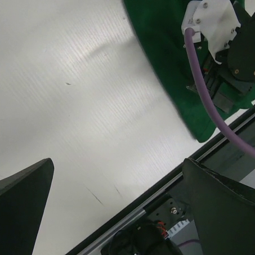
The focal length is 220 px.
Prompt: Say how far the tool tip is from the green shirt at (163, 51). I need it in centimeters. Reply in plain English.
Response: Distance from the fingertips to the green shirt at (163, 51): 28.6 cm.

